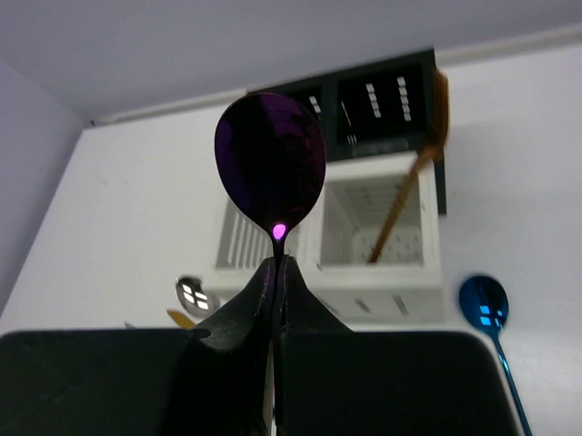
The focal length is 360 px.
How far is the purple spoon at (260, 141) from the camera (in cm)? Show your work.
True size ≈ 4.7 cm
Edge pixels: (233, 102), (309, 210)
Size in the image = sqrt((309 - 233)^2 + (210 - 102)^2) = 132 px
Distance = focal length * true size / size in the image = 360 * 4.7 / 132 = 12.8 cm
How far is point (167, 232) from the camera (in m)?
0.517
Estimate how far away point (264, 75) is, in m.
0.564
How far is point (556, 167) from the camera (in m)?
0.352
